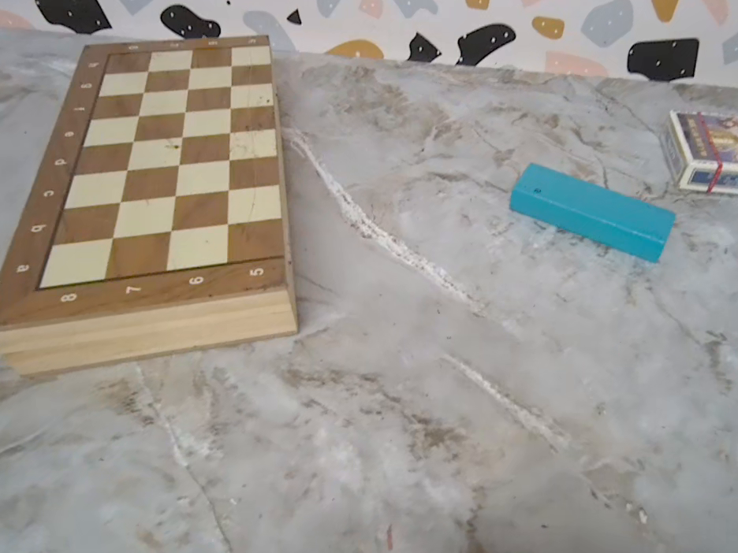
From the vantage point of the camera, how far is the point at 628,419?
0.704 feet

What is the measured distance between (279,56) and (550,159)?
0.235 meters

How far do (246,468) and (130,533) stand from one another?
0.146 ft

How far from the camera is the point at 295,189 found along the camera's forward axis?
33.9 centimetres

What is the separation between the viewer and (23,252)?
266mm

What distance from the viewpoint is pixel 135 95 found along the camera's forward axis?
357mm

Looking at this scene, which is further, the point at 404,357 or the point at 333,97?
the point at 333,97

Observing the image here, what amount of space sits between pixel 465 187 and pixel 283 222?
0.402 feet

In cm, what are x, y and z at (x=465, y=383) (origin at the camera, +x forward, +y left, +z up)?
(23.4, -4.5, -4.6)

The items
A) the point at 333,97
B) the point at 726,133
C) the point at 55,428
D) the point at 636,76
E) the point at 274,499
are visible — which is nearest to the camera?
the point at 274,499

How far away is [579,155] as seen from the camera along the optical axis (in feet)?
1.156

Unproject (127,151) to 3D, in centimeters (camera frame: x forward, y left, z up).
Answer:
(31.6, 12.6, 5.9)

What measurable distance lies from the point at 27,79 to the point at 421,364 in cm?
37.4

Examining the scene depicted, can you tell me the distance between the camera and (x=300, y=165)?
35.6 centimetres

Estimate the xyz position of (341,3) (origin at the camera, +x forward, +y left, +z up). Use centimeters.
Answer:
(47.1, 1.8, 20.4)

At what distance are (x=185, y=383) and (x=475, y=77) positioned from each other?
31.1 centimetres

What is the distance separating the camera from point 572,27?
1.445ft

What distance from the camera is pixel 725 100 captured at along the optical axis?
1.289 ft

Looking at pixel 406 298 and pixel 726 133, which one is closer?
pixel 406 298

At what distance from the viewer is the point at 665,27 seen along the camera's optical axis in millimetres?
424

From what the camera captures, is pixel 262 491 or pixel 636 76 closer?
pixel 262 491

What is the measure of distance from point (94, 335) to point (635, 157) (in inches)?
12.94

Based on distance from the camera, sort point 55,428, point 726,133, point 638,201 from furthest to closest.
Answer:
point 726,133, point 638,201, point 55,428
